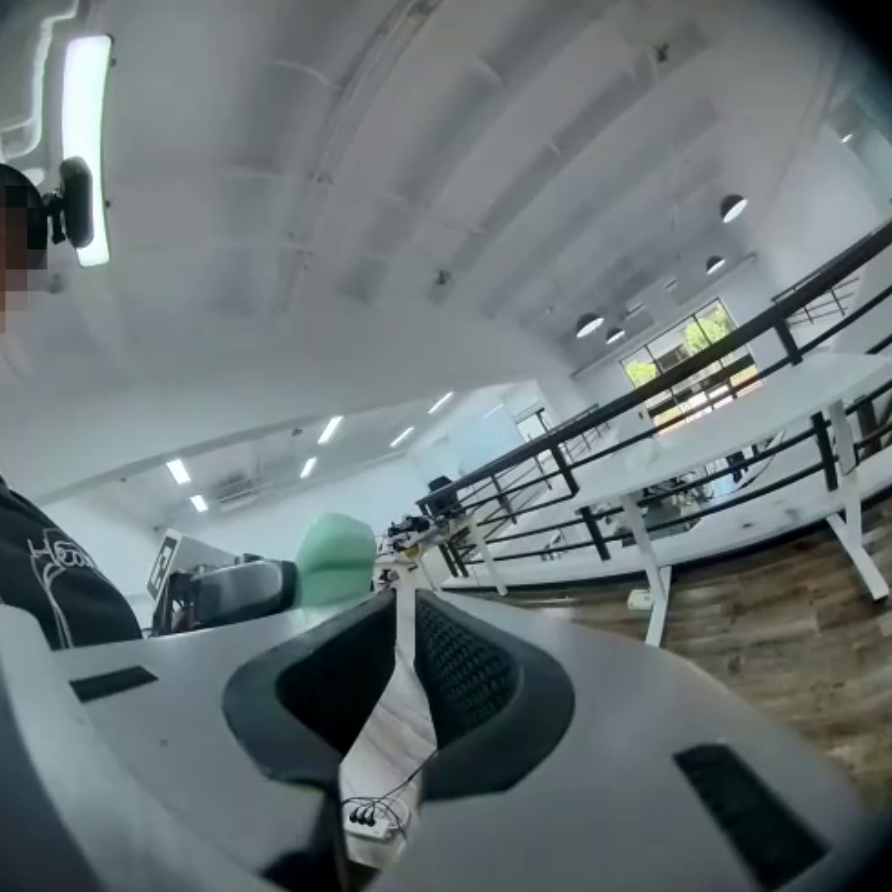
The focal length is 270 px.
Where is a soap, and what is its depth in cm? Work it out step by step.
Position in the image: (335, 552)
Opposite edges: (295, 560), (374, 560)
Size in pixels = 374 - 295 = 79 px
Physical size ≈ 4.4 cm
Depth = focal length * physical size / size in pixels = 270 * 4.4 / 79 = 15.0 cm
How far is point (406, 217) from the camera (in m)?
2.50
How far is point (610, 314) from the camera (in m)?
6.08
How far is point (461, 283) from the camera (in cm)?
426.5
